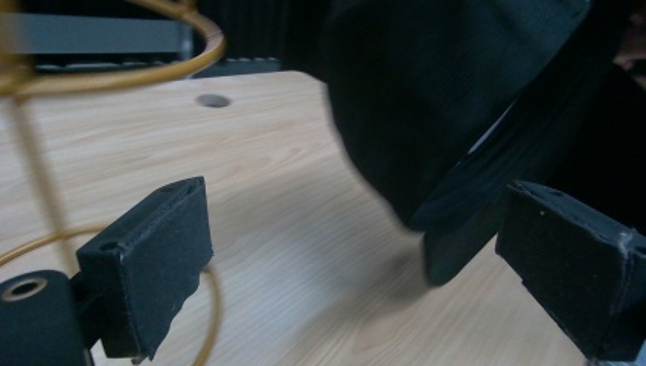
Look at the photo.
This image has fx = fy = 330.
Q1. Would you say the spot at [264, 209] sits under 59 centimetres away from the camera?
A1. yes

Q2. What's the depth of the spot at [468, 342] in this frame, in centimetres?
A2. Depth: 25.2 centimetres.

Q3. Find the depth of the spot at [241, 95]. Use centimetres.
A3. It's 54.1 centimetres away.

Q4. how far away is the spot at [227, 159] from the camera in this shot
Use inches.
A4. Roughly 15.0 inches.

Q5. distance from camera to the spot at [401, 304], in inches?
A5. Its depth is about 10.5 inches.

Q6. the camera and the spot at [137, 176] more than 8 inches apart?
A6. yes

